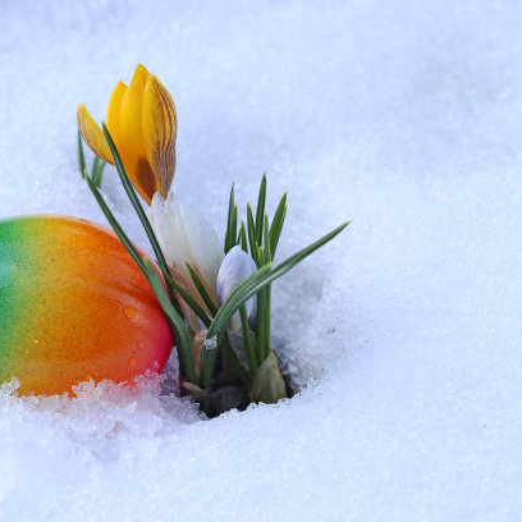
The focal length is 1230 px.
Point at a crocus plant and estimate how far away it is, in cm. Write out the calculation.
Pixel: (195, 251)
Edge pixels: (115, 87), (269, 402)
Apparent span = sqrt((269 - 115)**2 + (402 - 87)**2) = 351 px
Real span ~ 7.5 cm
Depth = focal length * real span / apparent span = 1230 * 7.5 / 351 = 26.3 cm
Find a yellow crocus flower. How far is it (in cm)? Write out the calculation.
Pixel: (138, 132)
Edge pixels: (122, 82), (151, 200)
Apparent span = sqrt((151 - 122)**2 + (200 - 82)**2) = 122 px
Real span ~ 2.5 cm
Depth = focal length * real span / apparent span = 1230 * 2.5 / 122 = 25.2 cm
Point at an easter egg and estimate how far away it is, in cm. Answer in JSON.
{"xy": [36, 306], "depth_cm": 25.7}
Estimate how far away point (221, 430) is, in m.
0.256
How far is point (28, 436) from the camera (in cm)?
25.5
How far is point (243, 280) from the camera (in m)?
0.250
